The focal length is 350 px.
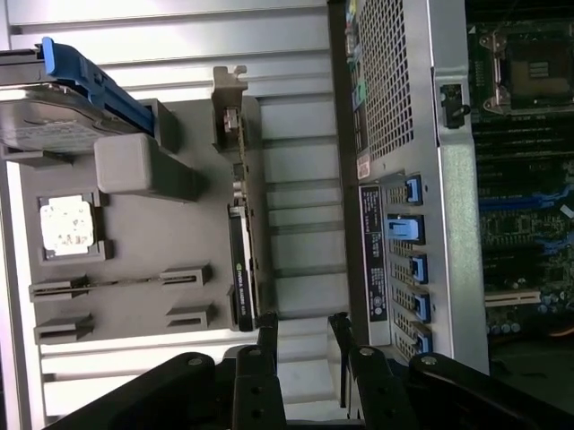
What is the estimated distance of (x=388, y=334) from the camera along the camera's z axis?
0.310 metres

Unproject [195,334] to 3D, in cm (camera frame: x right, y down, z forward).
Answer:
(-8.4, 10.7, 32.6)

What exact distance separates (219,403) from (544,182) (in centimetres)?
33.6

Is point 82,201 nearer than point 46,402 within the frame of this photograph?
Yes

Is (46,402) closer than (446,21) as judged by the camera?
No

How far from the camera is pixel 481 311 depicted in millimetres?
157

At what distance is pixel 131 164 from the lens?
0.176m

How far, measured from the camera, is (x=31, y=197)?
309 millimetres

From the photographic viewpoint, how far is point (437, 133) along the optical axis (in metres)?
0.157

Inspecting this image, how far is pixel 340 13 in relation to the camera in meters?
0.303

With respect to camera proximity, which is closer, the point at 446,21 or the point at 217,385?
the point at 217,385

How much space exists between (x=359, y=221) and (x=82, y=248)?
24.0 cm

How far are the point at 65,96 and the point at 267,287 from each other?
21.4cm

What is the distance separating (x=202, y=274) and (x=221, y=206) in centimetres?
6.3

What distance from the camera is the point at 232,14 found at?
1.051 ft

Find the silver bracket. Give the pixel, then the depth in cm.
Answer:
(228,100), 22.1 cm

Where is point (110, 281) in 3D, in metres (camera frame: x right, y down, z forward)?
(-0.155, 0.055, 0.311)

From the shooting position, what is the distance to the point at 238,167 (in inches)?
9.69
